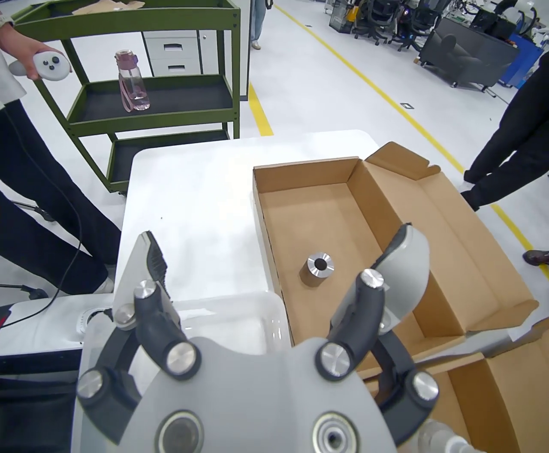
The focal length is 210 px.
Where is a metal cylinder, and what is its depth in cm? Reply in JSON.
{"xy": [317, 268], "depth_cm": 29.3}
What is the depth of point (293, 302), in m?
0.302
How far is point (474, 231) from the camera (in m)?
0.385
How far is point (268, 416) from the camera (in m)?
0.046
